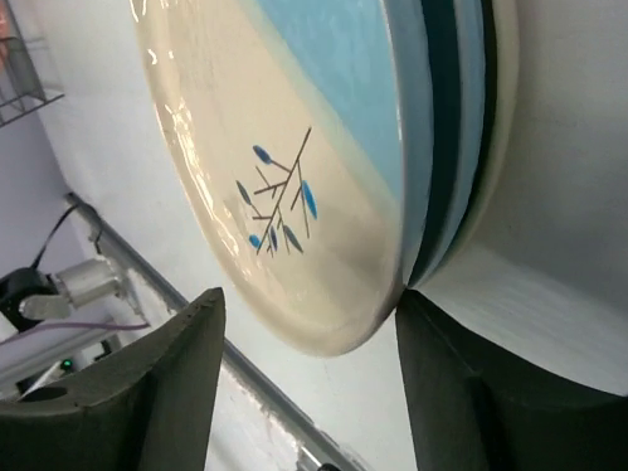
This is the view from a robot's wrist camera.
Of the spot at [111, 205] and the spot at [493, 320], the lower depth value goes to the spot at [493, 320].
Depth-wise, the spot at [43, 62] exceeds the spot at [577, 385] by 0.55 m.
In the real scene, the spot at [505, 219] and the spot at [111, 205] are separated by 0.59 m, point to point.
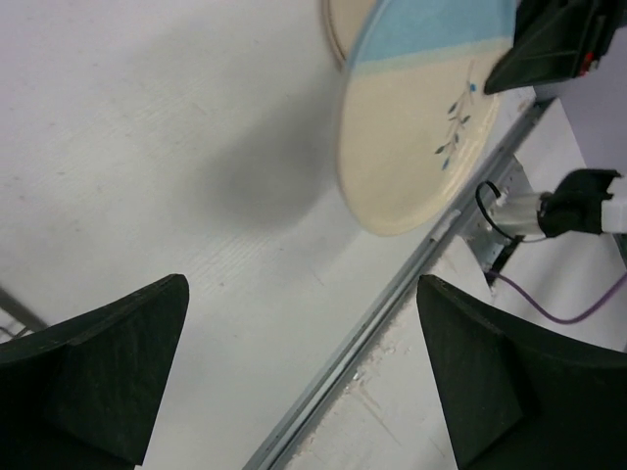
Of the spot at [381, 113] and the spot at [409, 357], the lower depth value goes to the spot at [381, 113].
Depth-wise, the spot at [558, 264] exceeds the spot at [258, 334] by 0.33 m.
In the real scene, the spot at [409, 357] and the spot at [558, 264] are separated by 0.42 m, point to point.
